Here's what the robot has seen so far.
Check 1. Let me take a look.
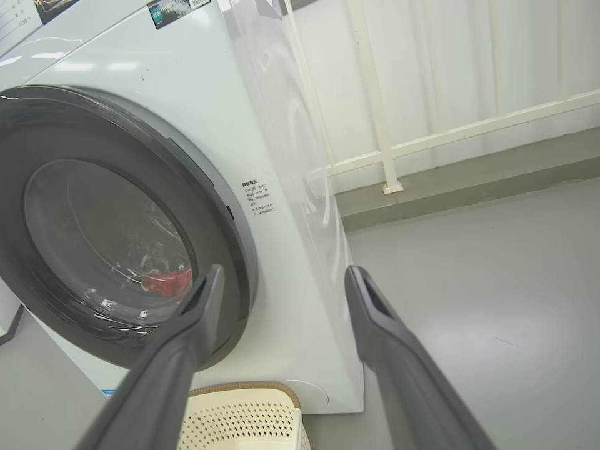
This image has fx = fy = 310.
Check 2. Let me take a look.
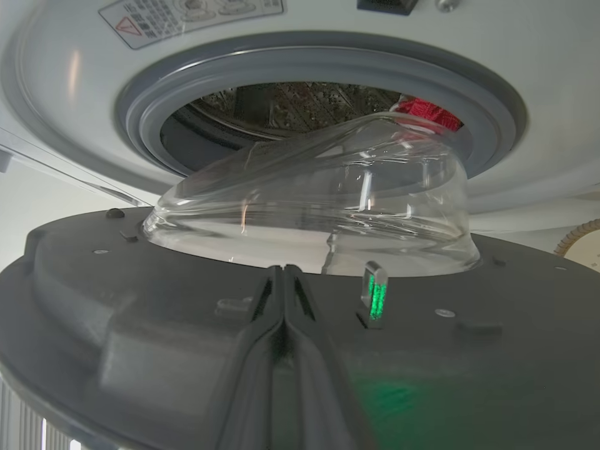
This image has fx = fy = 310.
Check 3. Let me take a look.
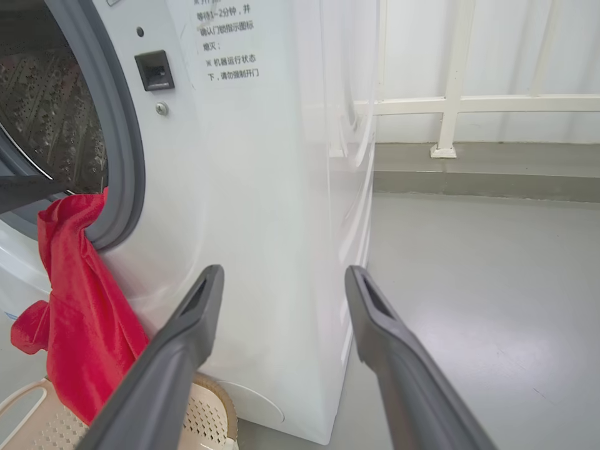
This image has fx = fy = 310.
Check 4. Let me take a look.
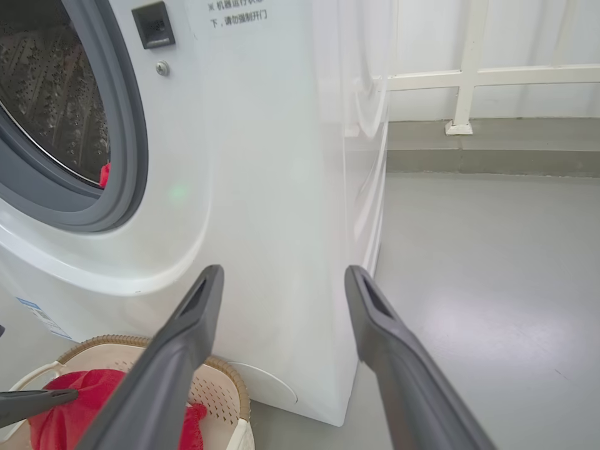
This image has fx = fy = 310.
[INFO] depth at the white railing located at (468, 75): 90.3cm
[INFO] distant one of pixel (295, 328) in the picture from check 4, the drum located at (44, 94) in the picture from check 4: the drum located at (44, 94) in the picture from check 4
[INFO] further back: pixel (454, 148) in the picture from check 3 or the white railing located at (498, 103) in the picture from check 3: pixel (454, 148) in the picture from check 3
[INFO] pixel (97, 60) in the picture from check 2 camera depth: 14.3cm
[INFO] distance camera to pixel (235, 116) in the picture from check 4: 17.0cm
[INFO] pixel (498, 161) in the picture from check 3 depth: 96.4cm
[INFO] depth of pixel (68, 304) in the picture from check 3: 32.8cm
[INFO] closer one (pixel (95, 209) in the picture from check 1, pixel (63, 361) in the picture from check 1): pixel (95, 209) in the picture from check 1
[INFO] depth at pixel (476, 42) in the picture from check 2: 12.1cm
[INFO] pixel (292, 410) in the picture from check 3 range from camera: 34.2cm
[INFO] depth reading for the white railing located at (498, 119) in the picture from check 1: 116.0cm
